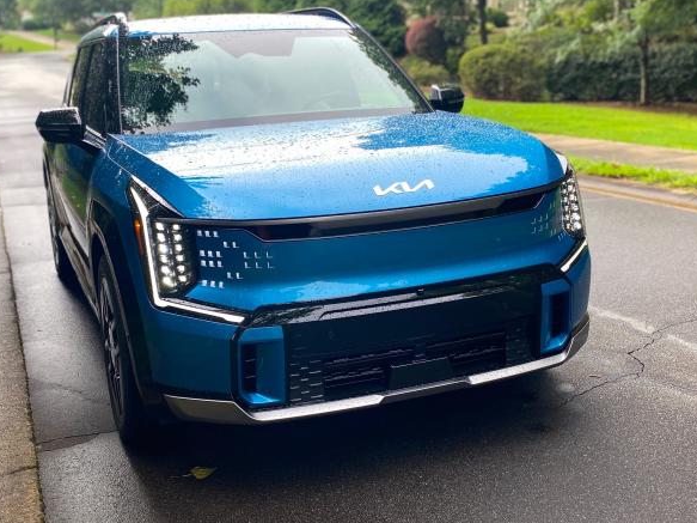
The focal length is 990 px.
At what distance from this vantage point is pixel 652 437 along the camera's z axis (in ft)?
14.1

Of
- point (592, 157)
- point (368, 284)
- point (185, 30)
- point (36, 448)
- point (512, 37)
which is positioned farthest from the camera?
point (512, 37)

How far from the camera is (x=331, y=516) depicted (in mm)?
3739

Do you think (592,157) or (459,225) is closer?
(459,225)

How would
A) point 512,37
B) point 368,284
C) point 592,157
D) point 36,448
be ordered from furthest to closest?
point 512,37
point 592,157
point 36,448
point 368,284

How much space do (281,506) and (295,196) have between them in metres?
1.19

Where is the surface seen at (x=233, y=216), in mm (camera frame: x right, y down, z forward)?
(-425, -169, 3687)

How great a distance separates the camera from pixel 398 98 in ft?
18.3

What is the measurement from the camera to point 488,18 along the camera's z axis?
44175 mm

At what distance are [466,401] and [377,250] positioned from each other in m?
1.32

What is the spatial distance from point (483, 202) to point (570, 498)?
118 centimetres

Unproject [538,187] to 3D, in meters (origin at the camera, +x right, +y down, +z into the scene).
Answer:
(0.79, -0.31, 4.11)

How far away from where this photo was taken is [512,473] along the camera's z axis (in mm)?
4009

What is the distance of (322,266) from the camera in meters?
3.71

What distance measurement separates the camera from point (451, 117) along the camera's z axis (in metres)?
5.15

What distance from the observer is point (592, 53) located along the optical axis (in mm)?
25492

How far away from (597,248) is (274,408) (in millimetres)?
4926

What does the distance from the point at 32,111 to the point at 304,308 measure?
25.2 metres

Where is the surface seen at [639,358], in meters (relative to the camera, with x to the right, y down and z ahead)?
(1.56, 0.52, 5.34)

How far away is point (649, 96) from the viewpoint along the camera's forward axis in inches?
952

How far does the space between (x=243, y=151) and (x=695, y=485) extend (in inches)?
90.2

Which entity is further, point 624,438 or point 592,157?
point 592,157
